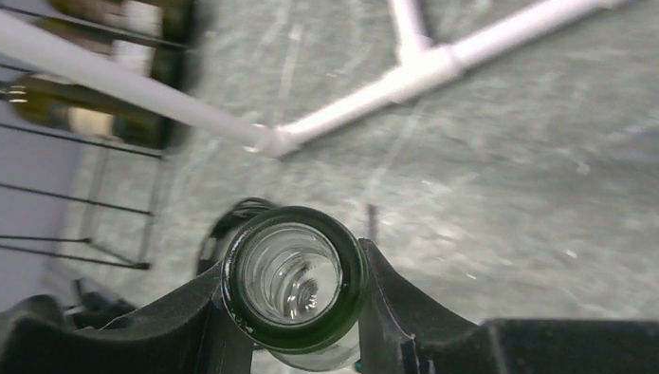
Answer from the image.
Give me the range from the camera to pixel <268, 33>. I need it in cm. 56.1 centimetres
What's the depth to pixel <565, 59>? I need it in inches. 13.7 inches
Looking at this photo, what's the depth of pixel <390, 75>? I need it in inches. 16.0 inches
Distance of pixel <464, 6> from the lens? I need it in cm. 40.9 centimetres
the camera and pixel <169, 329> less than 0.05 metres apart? no
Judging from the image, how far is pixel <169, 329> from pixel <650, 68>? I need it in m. 0.384 metres
